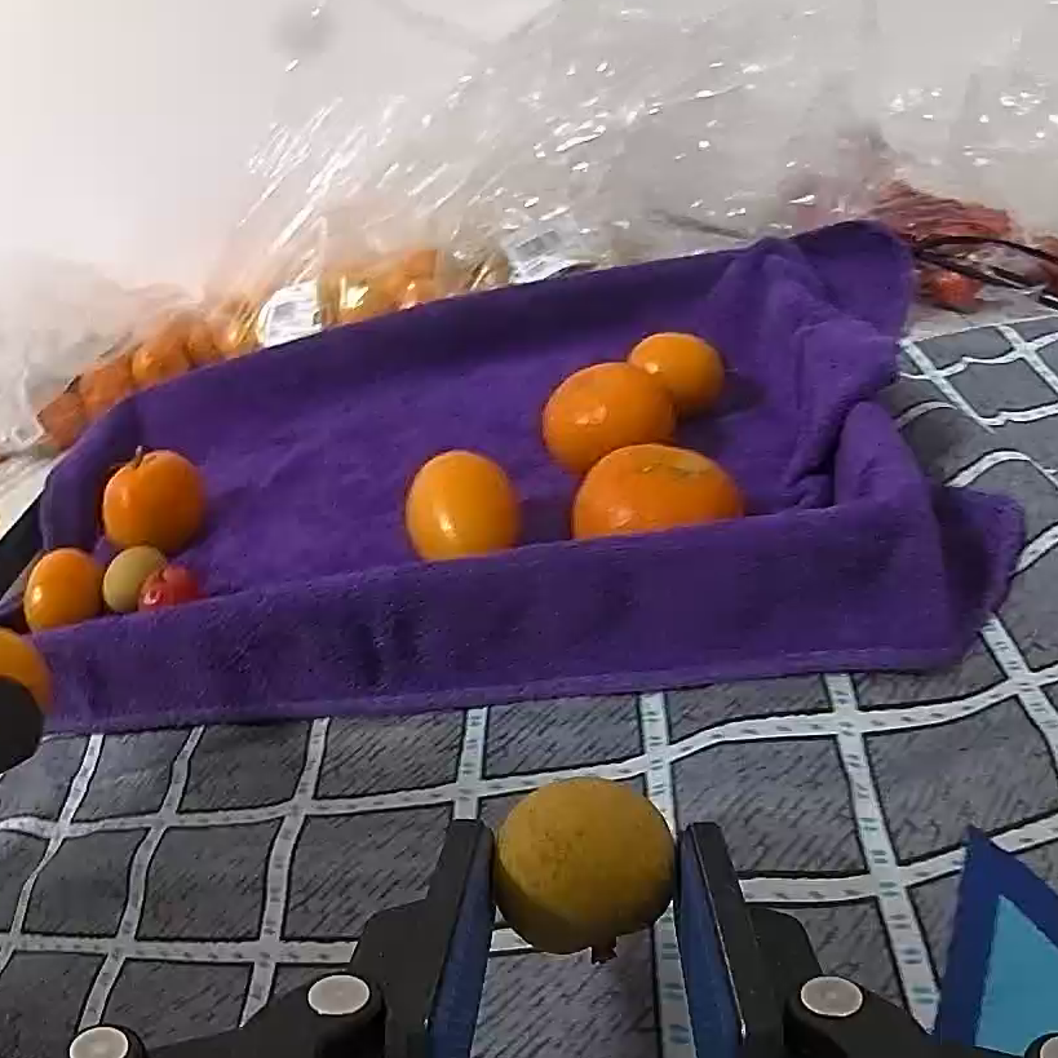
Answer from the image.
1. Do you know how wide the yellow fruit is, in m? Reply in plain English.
For the yellow fruit, the width is 0.026 meters.
